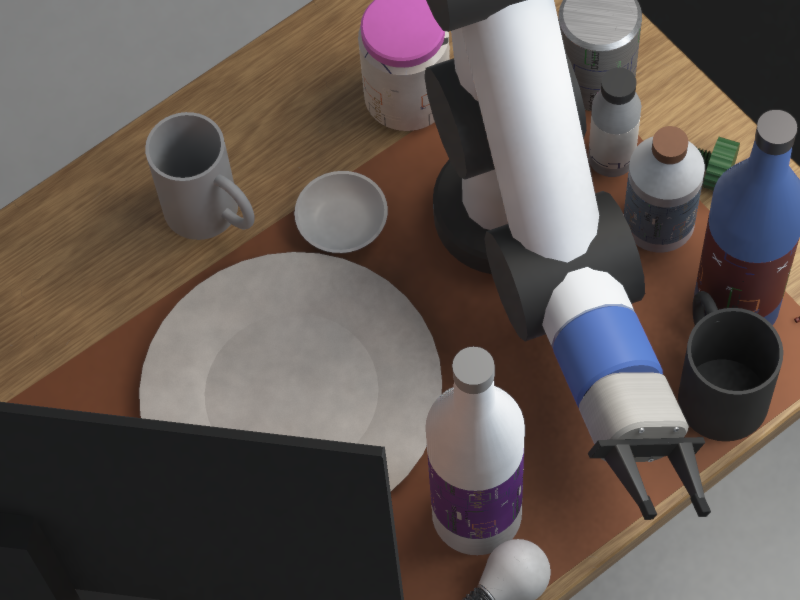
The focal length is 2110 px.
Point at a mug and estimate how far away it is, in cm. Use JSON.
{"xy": [203, 193], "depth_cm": 184.5}
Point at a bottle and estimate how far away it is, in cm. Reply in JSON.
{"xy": [614, 123], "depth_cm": 184.4}
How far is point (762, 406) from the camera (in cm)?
176.3
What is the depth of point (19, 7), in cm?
290.2
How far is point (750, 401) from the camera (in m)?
1.735
